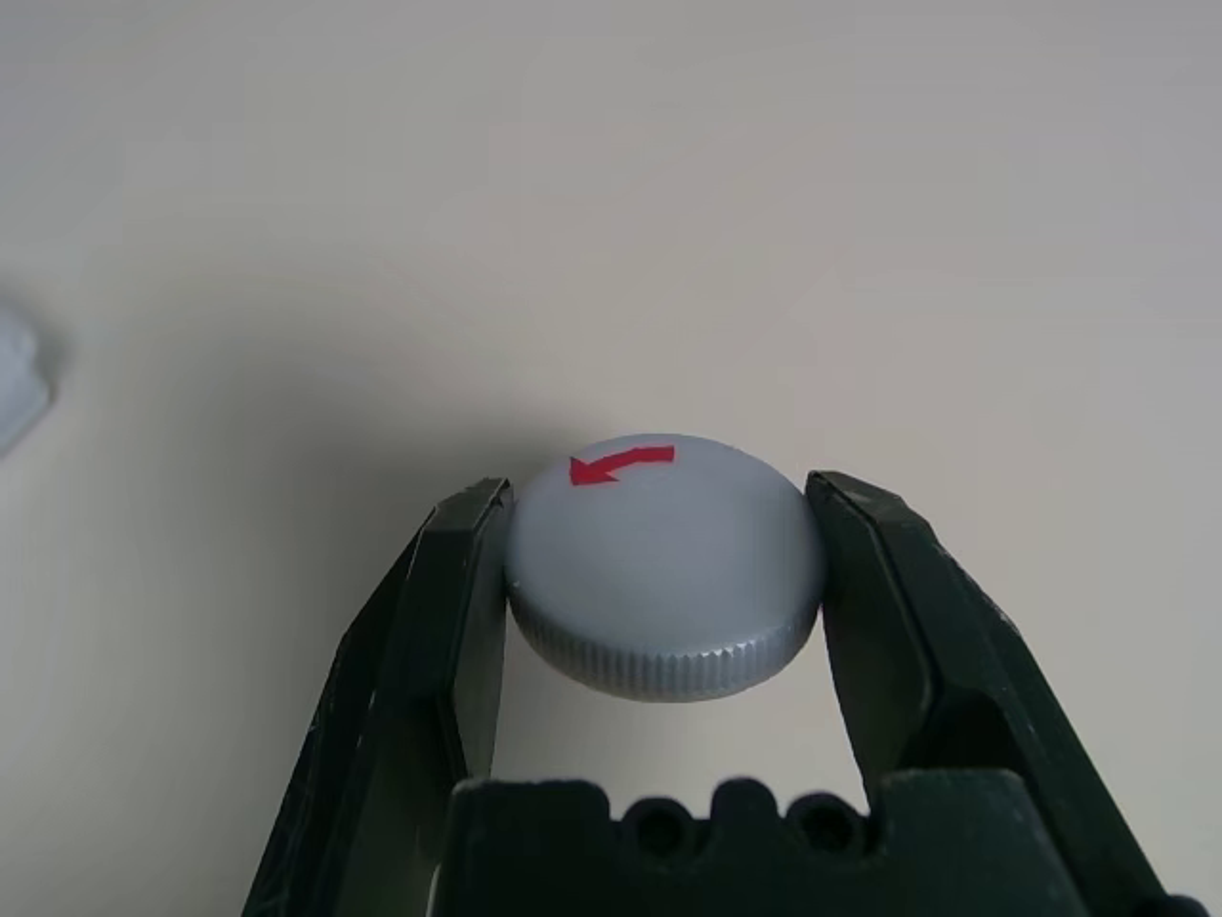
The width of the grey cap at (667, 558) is 5 cm.
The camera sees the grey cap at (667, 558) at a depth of 11 cm.
